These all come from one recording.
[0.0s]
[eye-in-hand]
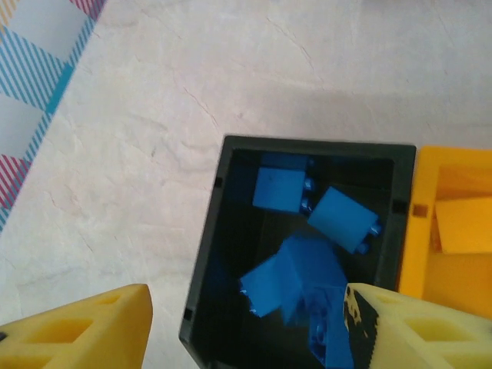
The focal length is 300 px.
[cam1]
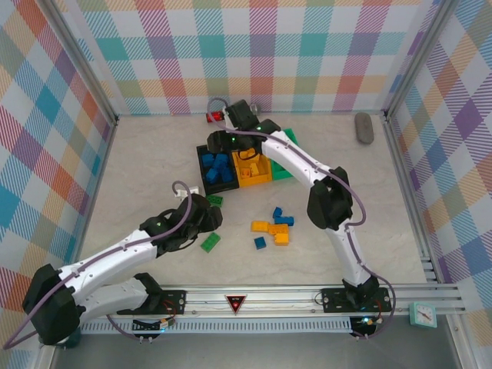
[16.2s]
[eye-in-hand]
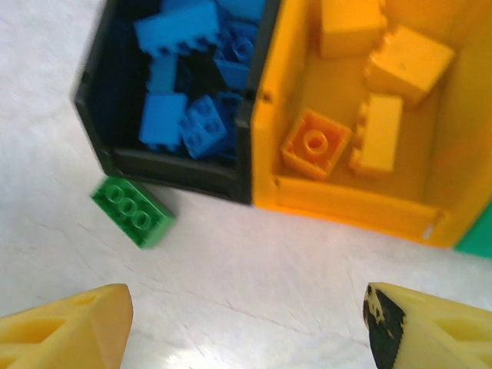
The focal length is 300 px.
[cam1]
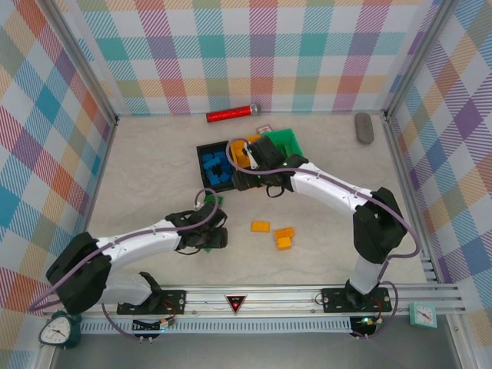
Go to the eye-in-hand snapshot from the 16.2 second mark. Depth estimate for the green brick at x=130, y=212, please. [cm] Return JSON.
{"result_cm": 23.6}

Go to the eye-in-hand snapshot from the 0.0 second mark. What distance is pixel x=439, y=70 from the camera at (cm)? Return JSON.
{"result_cm": 23.3}

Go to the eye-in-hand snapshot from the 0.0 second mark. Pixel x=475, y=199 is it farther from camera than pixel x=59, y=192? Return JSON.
{"result": false}

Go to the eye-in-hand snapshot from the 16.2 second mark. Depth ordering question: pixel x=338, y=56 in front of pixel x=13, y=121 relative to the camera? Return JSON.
{"result": true}

